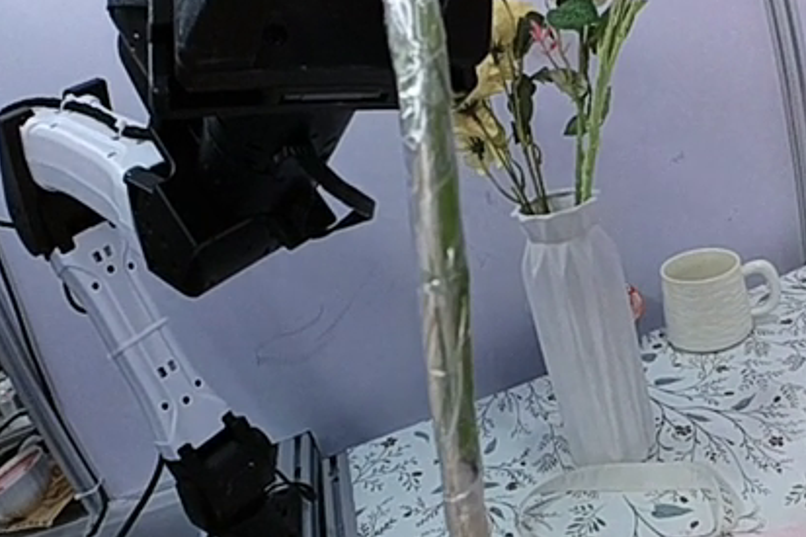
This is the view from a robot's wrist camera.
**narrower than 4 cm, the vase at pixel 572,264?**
no

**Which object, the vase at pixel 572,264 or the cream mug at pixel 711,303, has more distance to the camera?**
the cream mug

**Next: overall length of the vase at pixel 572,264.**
0.235 m

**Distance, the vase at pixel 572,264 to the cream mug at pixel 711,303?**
0.250 m

